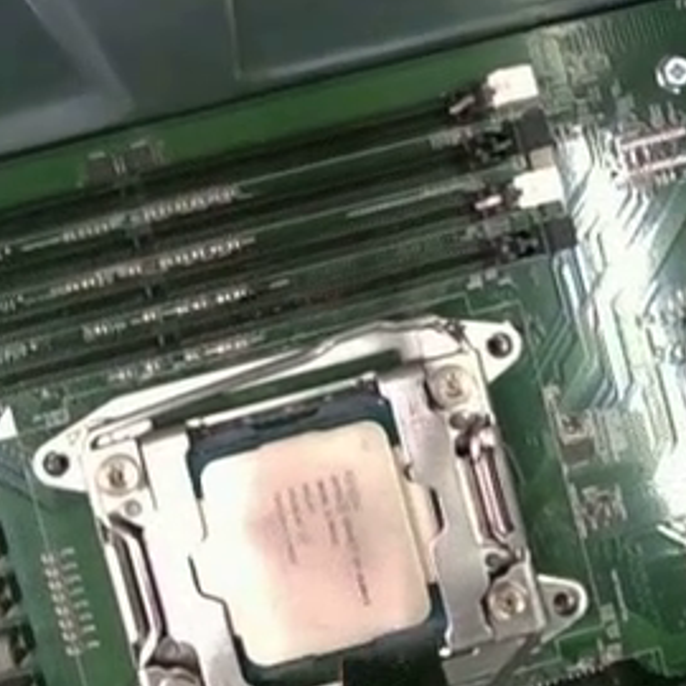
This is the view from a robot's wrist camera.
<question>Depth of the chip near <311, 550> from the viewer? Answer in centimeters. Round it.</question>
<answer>20 cm from the camera.</answer>
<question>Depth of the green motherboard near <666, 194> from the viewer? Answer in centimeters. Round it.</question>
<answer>22 cm from the camera.</answer>
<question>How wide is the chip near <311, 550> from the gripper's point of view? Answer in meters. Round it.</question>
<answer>Looks like 0.04 m.</answer>
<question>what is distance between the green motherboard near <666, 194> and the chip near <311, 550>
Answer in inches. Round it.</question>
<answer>The distance is about 4 in.</answer>
